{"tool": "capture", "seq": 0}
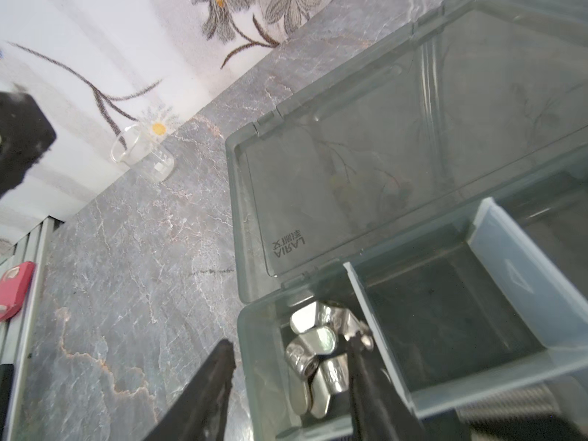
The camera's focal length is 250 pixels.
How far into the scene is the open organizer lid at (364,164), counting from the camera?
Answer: Approx. 21.7 cm
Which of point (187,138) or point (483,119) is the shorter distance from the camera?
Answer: Point (483,119)
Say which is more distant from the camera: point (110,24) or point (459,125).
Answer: Point (110,24)
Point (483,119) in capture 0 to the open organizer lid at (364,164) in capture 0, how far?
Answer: Approx. 9.0 cm
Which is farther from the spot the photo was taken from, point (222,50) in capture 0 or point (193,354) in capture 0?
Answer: Point (222,50) in capture 0
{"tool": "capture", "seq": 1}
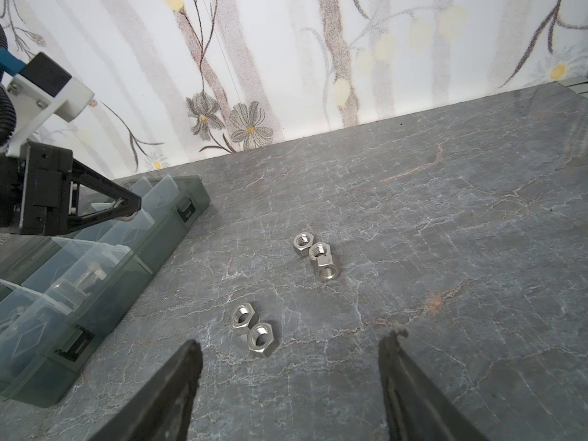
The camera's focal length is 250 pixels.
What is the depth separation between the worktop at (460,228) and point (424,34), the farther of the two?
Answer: Approx. 13.1 cm
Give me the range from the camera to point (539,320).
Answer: Approx. 18.9 cm
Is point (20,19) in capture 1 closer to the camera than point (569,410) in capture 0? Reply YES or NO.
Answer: NO
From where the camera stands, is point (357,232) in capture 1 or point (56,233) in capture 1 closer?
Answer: Point (56,233) in capture 1
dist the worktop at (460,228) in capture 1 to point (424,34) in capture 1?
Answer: Approx. 31.1 cm
